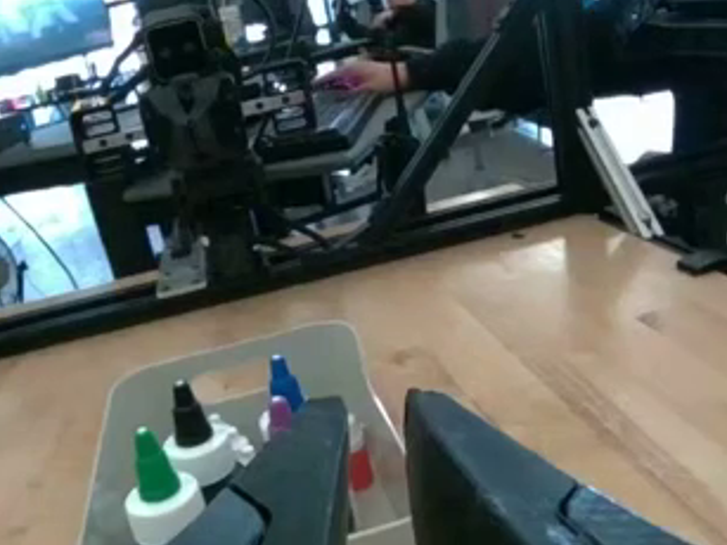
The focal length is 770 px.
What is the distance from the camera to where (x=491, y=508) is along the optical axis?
2.86 inches

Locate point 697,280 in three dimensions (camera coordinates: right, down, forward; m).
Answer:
(0.250, 0.006, 0.601)

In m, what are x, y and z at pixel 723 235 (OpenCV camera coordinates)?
(0.374, -0.038, 0.836)

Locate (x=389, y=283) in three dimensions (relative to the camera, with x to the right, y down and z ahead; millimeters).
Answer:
(22, 10, 722)

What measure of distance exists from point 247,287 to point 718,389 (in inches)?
17.35

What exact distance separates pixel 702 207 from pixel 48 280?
115.59 inches

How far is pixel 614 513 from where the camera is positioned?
0.071 meters

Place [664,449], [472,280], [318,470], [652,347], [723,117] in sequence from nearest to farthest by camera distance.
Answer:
[318,470]
[664,449]
[652,347]
[472,280]
[723,117]

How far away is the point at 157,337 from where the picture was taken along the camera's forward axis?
70.1cm

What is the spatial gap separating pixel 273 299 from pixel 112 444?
37.6 cm

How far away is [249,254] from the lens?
2.506 feet

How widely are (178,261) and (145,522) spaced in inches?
22.46

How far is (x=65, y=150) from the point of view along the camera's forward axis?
114.8 centimetres

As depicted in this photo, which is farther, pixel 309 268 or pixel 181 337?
pixel 309 268

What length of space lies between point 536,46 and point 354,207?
0.891 ft

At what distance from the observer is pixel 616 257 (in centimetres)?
67.3

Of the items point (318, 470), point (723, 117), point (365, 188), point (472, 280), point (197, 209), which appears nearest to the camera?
point (318, 470)

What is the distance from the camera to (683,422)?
16.97 inches

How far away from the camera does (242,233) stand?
2.490 feet

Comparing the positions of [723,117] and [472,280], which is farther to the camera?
[723,117]

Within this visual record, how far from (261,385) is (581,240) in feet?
1.102

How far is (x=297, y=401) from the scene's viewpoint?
30.4 cm

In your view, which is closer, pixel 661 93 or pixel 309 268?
pixel 309 268
